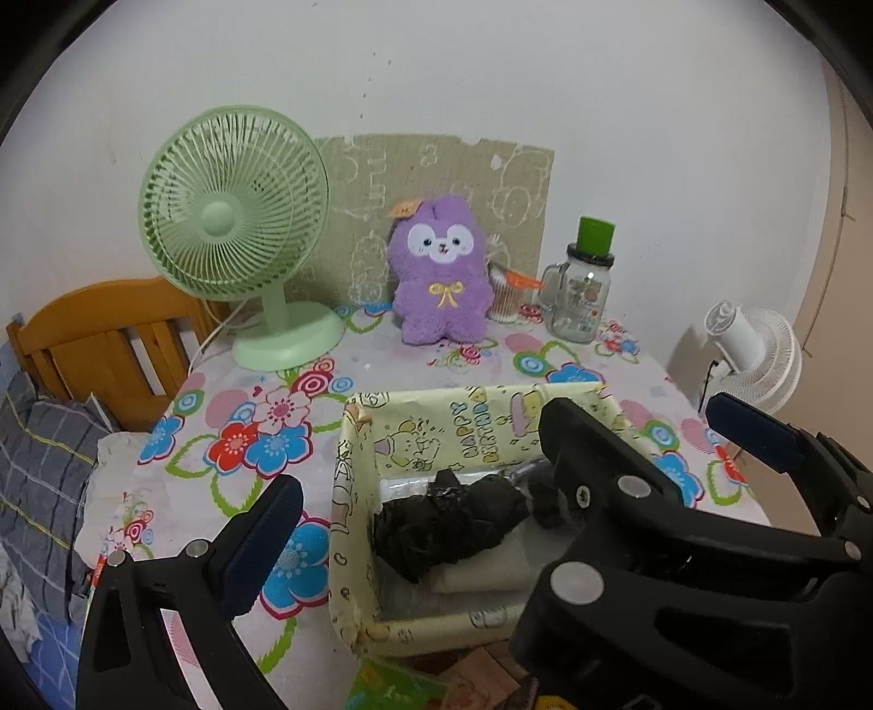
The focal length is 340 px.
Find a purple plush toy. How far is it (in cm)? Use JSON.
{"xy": [443, 296], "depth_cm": 42.5}
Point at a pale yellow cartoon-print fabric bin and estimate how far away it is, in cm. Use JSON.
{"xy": [392, 435], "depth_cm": 23.7}
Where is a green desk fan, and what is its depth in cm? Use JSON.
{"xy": [234, 190], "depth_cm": 22.9}
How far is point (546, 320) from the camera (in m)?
0.508
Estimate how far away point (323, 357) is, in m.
0.425
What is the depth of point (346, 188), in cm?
43.7
